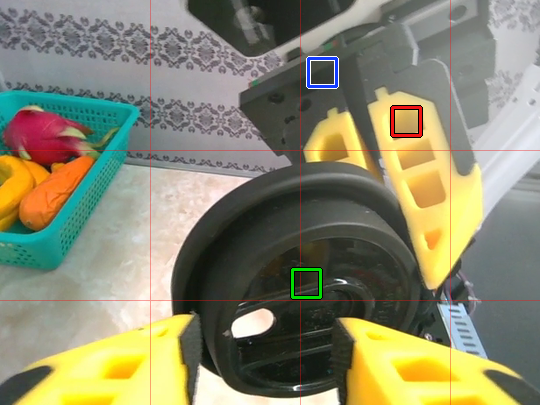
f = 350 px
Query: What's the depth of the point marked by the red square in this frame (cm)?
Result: 11.7
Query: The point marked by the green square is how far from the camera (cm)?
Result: 10.9
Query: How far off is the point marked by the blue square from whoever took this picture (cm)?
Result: 13.2
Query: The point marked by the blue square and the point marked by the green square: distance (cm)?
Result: 7.9
